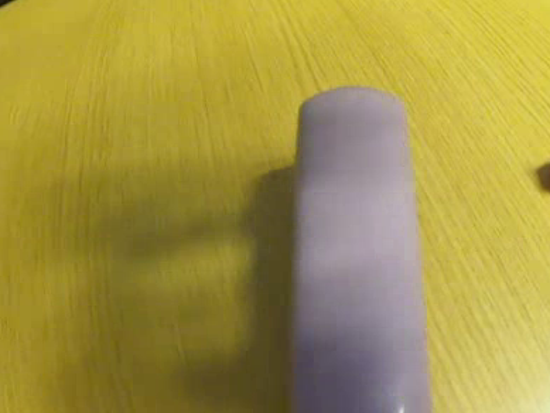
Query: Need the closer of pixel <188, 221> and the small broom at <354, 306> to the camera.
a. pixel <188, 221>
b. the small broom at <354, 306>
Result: b
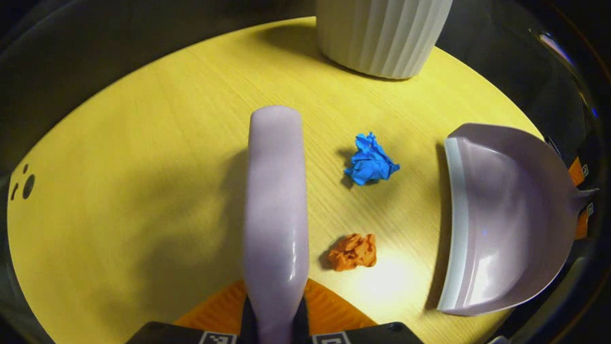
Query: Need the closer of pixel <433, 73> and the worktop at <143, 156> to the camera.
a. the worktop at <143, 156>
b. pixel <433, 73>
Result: a
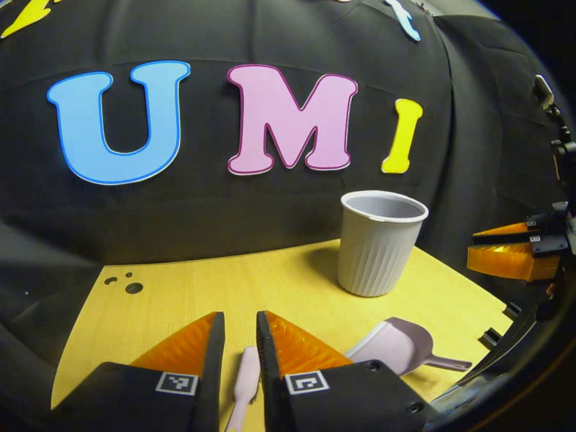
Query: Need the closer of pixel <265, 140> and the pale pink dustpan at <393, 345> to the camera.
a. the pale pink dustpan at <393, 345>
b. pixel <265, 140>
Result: a
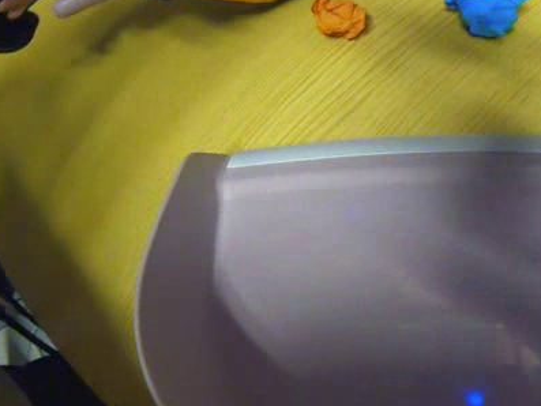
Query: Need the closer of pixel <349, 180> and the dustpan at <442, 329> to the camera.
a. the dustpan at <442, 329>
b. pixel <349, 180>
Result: a
